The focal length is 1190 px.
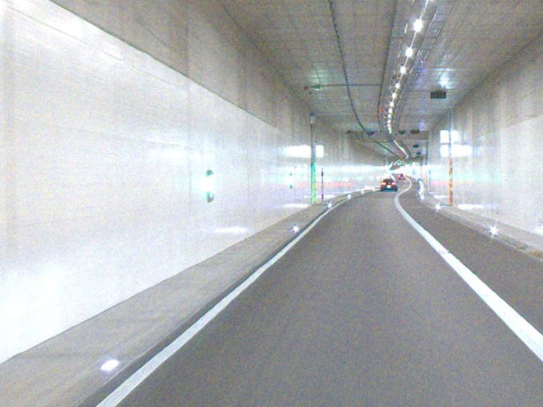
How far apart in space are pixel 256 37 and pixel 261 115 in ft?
11.4

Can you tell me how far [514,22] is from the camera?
28.0 m

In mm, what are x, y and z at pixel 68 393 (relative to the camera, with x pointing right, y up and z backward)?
(-1354, -1210, -8188)

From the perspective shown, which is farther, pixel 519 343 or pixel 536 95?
pixel 536 95

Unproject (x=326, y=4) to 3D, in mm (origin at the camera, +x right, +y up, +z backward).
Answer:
(1163, 4042, -25216)

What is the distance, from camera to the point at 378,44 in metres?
33.0

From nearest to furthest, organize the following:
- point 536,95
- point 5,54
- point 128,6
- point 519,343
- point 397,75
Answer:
point 5,54, point 519,343, point 128,6, point 536,95, point 397,75

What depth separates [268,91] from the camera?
119 ft

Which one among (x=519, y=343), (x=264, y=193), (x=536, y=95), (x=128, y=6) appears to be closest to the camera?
(x=519, y=343)

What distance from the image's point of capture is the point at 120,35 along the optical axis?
14.4 m

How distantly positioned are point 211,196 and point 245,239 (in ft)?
18.1

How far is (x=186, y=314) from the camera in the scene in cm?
1291

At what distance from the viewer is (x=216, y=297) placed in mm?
14839

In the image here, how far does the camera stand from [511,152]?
1439 inches

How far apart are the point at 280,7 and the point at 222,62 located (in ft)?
5.73

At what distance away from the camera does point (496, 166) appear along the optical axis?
41043 mm

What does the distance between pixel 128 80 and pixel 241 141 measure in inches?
527

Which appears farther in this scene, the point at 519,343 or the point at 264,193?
the point at 264,193

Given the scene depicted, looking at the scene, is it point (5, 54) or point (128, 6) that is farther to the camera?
point (128, 6)

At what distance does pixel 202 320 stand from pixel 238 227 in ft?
48.5

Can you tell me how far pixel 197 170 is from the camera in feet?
68.3

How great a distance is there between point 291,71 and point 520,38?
36.7ft

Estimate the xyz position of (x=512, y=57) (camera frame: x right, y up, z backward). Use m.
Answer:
(7.36, 4.29, -35.85)
